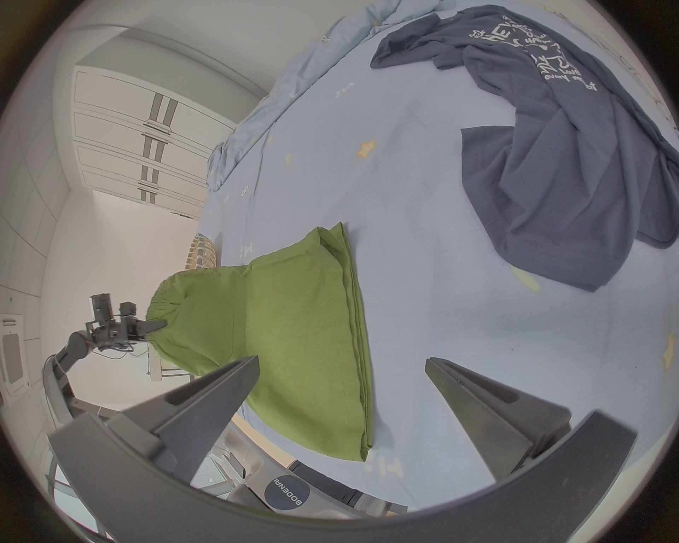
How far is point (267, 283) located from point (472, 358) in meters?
0.293

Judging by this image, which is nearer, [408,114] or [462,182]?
[462,182]

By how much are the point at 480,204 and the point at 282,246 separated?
0.283 metres

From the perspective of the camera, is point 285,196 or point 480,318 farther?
point 285,196

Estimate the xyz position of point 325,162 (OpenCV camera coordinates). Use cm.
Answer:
(-2.2, -18.2, 27.8)

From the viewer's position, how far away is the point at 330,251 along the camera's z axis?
225 mm

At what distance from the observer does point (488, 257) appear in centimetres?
12.3

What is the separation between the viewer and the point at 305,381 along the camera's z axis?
213 millimetres

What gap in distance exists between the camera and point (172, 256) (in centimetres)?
265.0

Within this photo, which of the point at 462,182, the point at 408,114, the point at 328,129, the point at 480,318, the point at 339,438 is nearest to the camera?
the point at 480,318

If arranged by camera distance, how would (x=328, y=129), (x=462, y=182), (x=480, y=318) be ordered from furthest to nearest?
(x=328, y=129) > (x=462, y=182) > (x=480, y=318)

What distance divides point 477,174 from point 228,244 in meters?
0.587

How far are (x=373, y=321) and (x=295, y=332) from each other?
0.117 meters

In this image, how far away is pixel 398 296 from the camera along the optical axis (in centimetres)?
16.7

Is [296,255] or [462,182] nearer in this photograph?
[462,182]

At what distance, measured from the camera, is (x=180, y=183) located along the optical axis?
4.399 ft

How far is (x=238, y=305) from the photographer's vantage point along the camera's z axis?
0.351m

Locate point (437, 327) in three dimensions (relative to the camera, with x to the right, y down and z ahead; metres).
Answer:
(0.084, 0.047, 0.140)

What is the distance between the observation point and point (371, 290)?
0.612 feet

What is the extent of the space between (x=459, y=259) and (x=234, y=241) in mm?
526

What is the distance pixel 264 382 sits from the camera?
0.252m

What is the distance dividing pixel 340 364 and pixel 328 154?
1.033 ft

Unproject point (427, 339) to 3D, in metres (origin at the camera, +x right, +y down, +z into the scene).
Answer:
(0.076, 0.058, 0.143)
